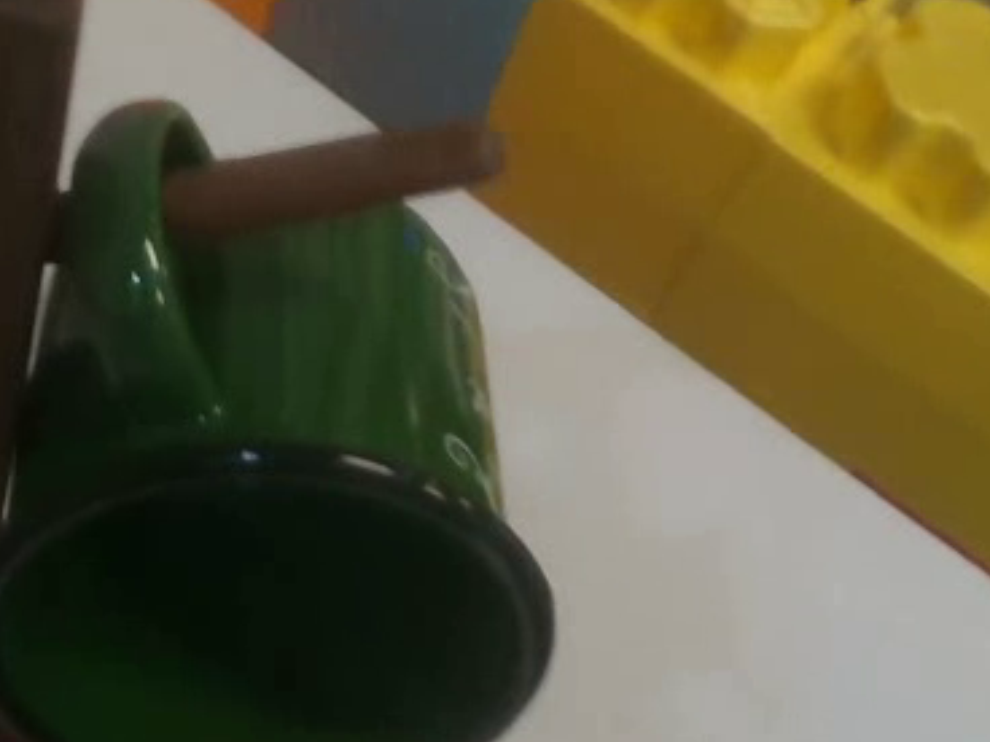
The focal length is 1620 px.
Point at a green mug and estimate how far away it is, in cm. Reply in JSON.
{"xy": [259, 595], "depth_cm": 29.1}
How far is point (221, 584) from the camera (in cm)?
29.2
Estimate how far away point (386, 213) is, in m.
0.262
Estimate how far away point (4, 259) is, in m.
0.217
